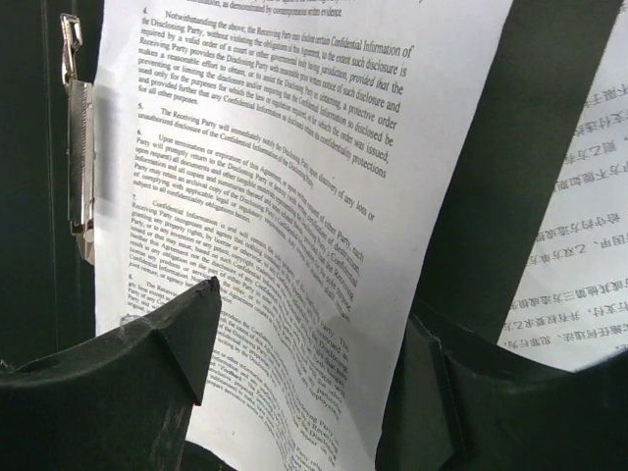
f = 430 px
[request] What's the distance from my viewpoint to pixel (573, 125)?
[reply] Approximately 0.152 m.
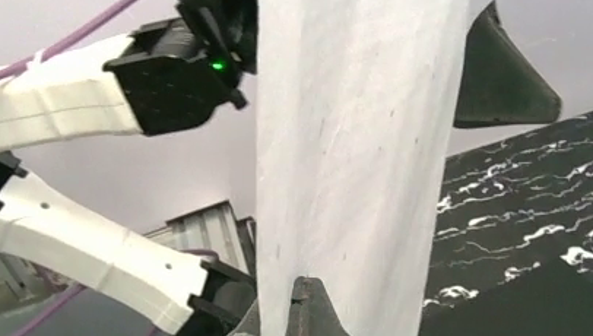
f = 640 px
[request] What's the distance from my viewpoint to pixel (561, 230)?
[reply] Approximately 0.758 m.
